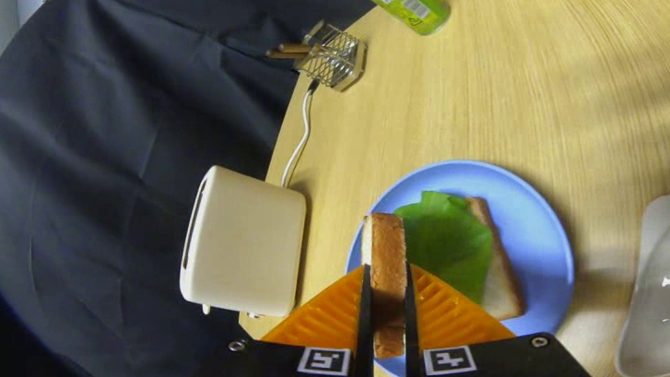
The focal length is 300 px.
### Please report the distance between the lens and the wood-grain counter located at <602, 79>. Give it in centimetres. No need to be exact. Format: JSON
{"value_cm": 14}

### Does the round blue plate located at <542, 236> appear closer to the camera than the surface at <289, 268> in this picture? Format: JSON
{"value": true}

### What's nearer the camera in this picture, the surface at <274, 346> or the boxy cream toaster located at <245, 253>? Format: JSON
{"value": "surface at <274, 346>"}

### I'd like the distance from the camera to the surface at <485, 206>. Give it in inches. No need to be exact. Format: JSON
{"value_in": 8}

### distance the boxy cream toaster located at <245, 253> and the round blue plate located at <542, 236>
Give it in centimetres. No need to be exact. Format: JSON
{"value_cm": 33}

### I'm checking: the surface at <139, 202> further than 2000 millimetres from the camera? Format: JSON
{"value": false}

